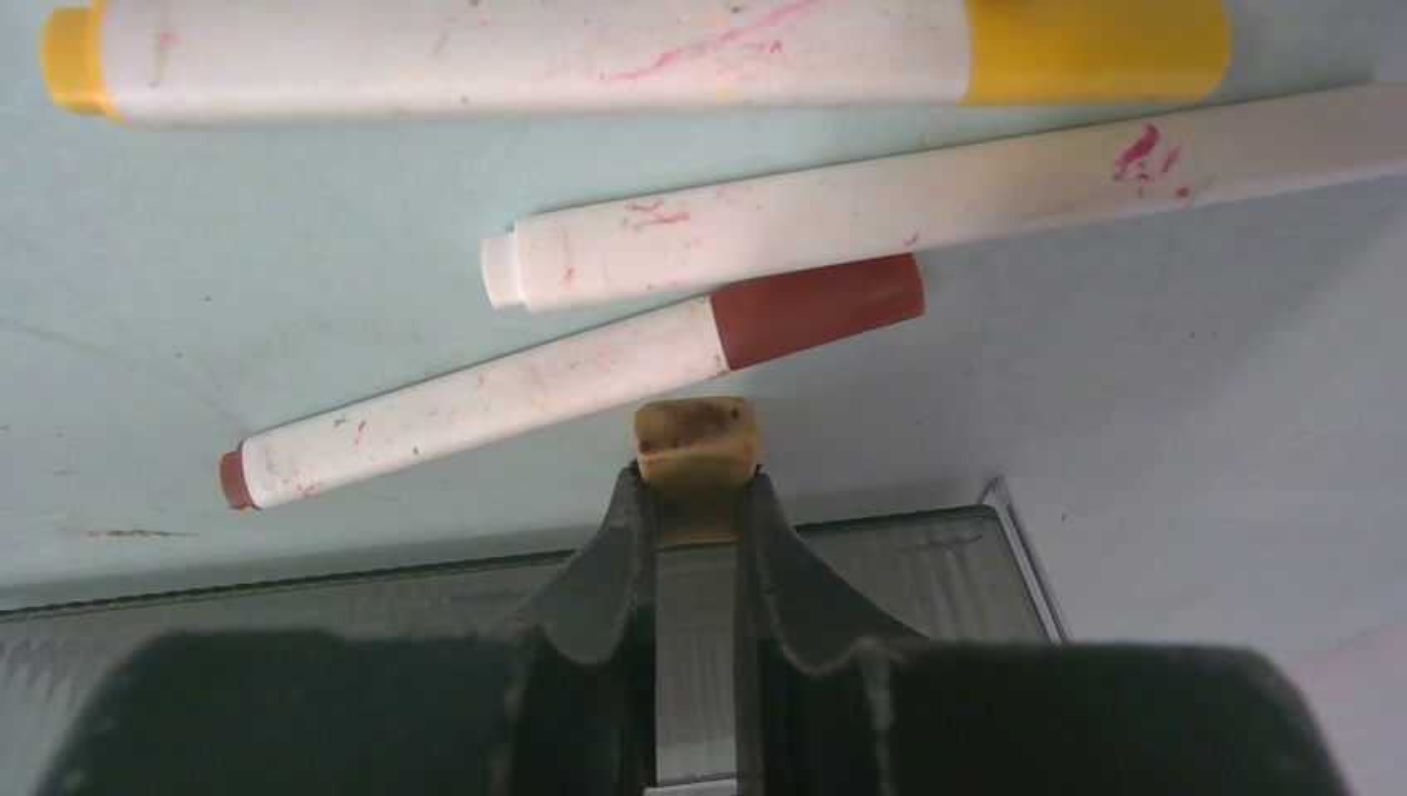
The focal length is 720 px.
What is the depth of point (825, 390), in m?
0.134
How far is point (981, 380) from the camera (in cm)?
13.7
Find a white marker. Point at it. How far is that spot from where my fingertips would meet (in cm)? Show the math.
Where the fingertips would meet: at (701, 479), depth ≈ 14.9 cm
White marker: at (740, 231), depth ≈ 9.3 cm
Forward = object depth − fingertip depth = 9.3 − 14.9 = -5.6 cm
Right of the fingertips ≈ 0.6 cm
Down from the fingertips ≈ -3.8 cm
Distance = √(forward² + right² + down²) = √((-5.6)² + 0.6² + (-3.8)²) = 6.8 cm
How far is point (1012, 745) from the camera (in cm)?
3.0
